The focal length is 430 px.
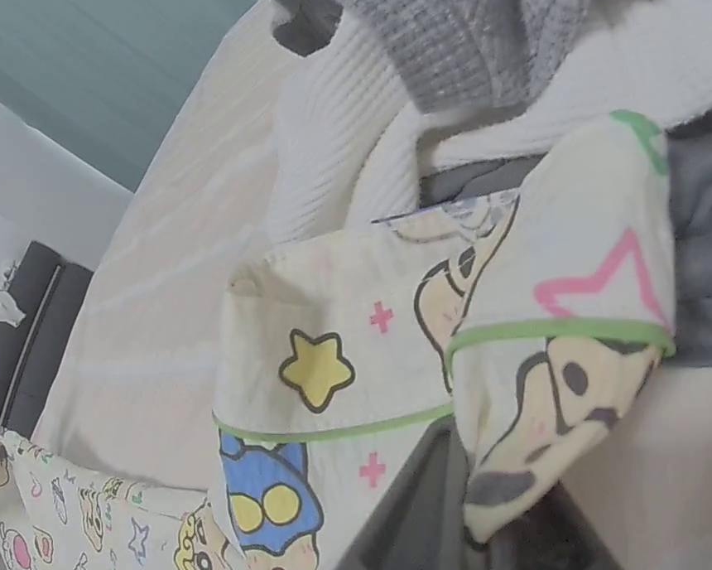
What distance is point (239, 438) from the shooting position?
0.12 metres

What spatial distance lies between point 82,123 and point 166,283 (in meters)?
1.87

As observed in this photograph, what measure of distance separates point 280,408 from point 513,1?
0.372ft

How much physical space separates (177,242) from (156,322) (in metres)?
0.08

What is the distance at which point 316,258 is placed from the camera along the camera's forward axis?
0.12m

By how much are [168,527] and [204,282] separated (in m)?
0.15

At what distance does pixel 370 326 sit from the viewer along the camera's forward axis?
11.4cm

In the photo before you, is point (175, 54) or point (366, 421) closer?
point (366, 421)

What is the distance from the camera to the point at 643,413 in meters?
0.08

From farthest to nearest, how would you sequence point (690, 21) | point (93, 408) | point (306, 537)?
point (93, 408) > point (306, 537) > point (690, 21)

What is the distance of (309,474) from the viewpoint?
4.31 inches

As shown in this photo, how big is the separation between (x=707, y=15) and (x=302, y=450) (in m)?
0.13

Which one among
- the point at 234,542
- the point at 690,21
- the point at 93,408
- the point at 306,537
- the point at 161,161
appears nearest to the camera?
the point at 690,21

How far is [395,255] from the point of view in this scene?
10.8cm

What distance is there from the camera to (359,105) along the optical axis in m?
0.11

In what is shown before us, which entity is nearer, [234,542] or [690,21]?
[690,21]

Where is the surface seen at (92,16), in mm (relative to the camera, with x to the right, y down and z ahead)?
(-1006, -879, 1276)

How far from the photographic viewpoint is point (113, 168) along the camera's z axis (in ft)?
6.44

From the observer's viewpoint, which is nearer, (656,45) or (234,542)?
(656,45)

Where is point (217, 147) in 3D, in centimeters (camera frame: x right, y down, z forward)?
(-14.6, -13.4, 42.7)

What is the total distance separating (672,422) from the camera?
74 millimetres

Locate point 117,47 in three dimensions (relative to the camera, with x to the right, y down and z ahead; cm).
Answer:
(-93.3, -81.3, 138.8)

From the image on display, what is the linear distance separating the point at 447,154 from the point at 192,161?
45.5 cm
